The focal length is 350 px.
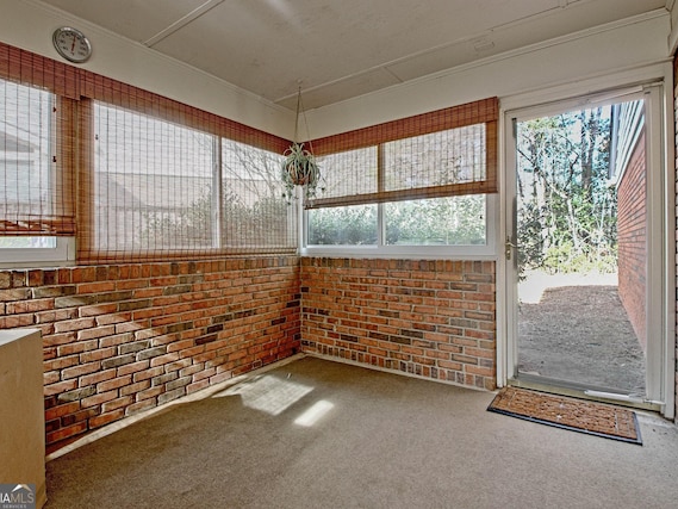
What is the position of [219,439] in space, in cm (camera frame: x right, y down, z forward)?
(-75, 116, 218)

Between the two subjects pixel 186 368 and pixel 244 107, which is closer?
pixel 186 368

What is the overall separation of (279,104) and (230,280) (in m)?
1.93

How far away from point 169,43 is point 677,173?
140 inches

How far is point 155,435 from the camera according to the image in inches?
87.6

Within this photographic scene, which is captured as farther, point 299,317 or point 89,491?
point 299,317

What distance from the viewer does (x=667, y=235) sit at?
7.38ft

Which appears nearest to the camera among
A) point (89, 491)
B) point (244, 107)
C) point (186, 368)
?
point (89, 491)

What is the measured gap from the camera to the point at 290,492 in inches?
66.7

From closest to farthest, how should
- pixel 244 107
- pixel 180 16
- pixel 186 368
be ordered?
pixel 180 16
pixel 186 368
pixel 244 107

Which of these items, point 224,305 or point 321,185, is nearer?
point 224,305

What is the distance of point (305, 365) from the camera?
3.50 metres

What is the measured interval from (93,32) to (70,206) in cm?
119

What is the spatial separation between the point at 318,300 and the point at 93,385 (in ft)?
6.85

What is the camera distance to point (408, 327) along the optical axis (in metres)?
3.22

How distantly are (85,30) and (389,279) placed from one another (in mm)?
2944

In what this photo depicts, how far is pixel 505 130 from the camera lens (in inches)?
112

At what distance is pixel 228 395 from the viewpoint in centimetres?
282

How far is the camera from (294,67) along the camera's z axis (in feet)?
9.63

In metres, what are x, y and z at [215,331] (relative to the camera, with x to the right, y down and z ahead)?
(-1.08, 0.68, 3.05)

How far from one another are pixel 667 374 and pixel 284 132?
3.82 m

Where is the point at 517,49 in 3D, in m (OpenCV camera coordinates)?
(1.39, -1.59, 2.69)

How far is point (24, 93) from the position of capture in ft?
6.83
